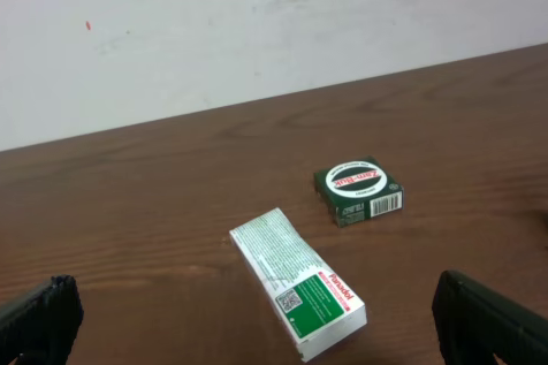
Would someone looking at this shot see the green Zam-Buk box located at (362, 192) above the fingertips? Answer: Yes.
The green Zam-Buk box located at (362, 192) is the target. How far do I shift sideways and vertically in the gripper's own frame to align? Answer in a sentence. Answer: To center the green Zam-Buk box located at (362, 192) on the tool axis, the gripper moves 10.3 cm to the right and 10.2 cm down.
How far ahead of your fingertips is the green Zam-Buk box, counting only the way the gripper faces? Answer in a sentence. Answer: The along-axis distance from the fingertips to the green Zam-Buk box works out to 21.7 cm.
